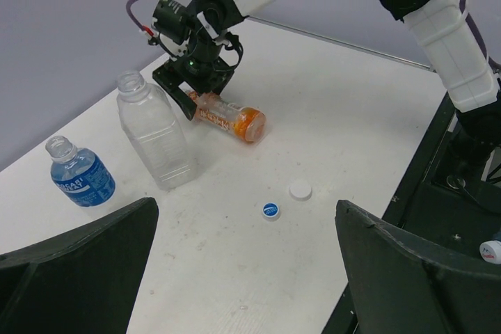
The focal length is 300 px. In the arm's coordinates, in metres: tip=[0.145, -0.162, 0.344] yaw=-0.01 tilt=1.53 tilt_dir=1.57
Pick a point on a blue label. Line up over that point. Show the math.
Blue label: pixel (90, 187)
Where the gripper would land: (267, 327)
Offset right in the image ≈ -0.241 m
Offset up in the image ≈ 0.153 m
Image right, in the arm's axes = (cos(yaw), sin(yaw)) = (cos(-0.01), sin(-0.01)) = (1.000, -0.010)
Image up, in the arm's axes = (-sin(yaw), cos(yaw)) = (0.010, 1.000)
Move = offset right × image right + offset up × image up = -0.241 × (1.000, -0.010) + 0.153 × (0.010, 1.000) = (-0.239, 0.155) m
New position = tip + move = (0.145, -0.162) + (-0.239, 0.155) = (-0.094, -0.007) m
Length of the move = √((-0.239)² + 0.155²) = 0.285 m
Lined up before moving (within 0.02 m)? 0.285 ≥ 0.02, so no
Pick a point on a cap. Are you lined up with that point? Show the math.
Cap: pixel (494, 250)
Where the gripper would land: (267, 327)
Offset right in the image ≈ 0.319 m
Offset up in the image ≈ 0.088 m
Image right, in the arm's axes = (cos(yaw), sin(yaw)) = (cos(-0.01), sin(-0.01)) = (1.000, -0.010)
Image up, in the arm's axes = (-sin(yaw), cos(yaw)) = (0.010, 1.000)
Move = offset right × image right + offset up × image up = 0.319 × (1.000, -0.010) + 0.088 × (0.010, 1.000) = (0.320, 0.085) m
New position = tip + move = (0.145, -0.162) + (0.320, 0.085) = (0.465, -0.077) m
Length of the move = √(0.320² + 0.085²) = 0.331 m
Lined up (within 0.02 m)? 0.331 ≥ 0.02, so no
